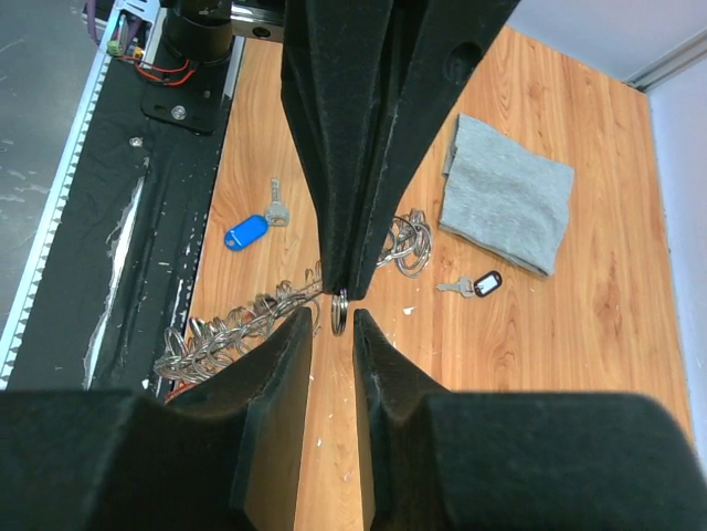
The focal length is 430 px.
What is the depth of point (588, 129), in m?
0.690
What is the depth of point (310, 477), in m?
0.394
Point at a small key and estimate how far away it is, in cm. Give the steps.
Pixel: (278, 215)
Edges: (277, 178), (277, 226)
Size in the image = 226 - 178 = 48 px
True size: about 5.2 cm
Distance = focal length * true size / size in the image = 430 * 5.2 / 48 = 46.6 cm
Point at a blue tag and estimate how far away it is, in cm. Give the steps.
Pixel: (256, 226)
Edges: (226, 246), (266, 220)
Size in the image = sqrt((266 - 226)^2 + (246 - 220)^2) = 48 px
True size: about 4.7 cm
Distance = focal length * true size / size in the image = 430 * 4.7 / 48 = 42.1 cm
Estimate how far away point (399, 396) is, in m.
0.075
